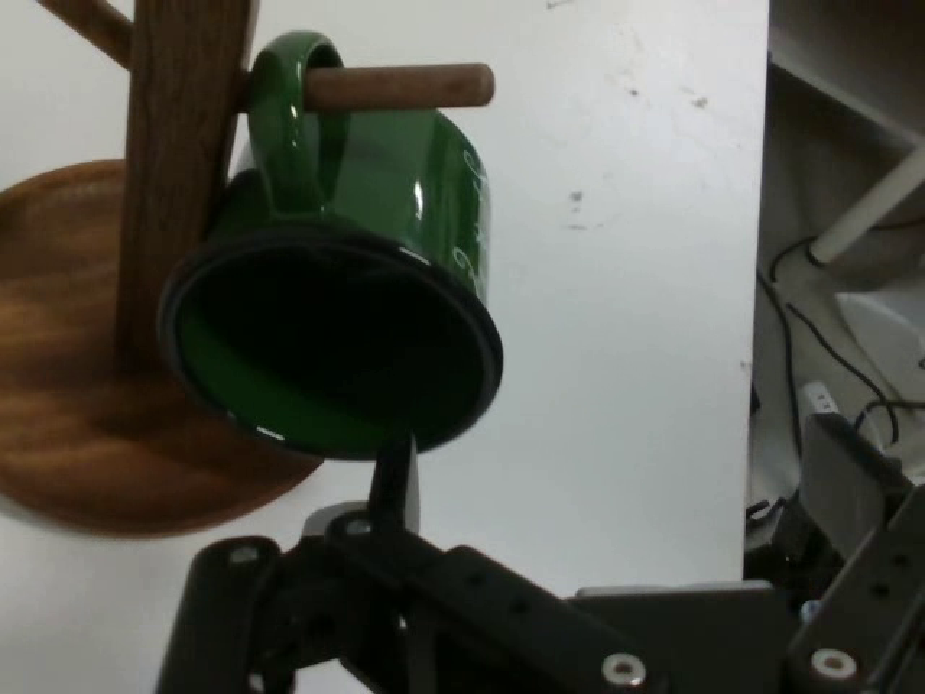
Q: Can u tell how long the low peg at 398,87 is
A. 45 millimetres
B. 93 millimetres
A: A.
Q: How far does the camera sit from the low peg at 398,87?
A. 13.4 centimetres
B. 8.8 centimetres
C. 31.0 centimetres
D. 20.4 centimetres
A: D.
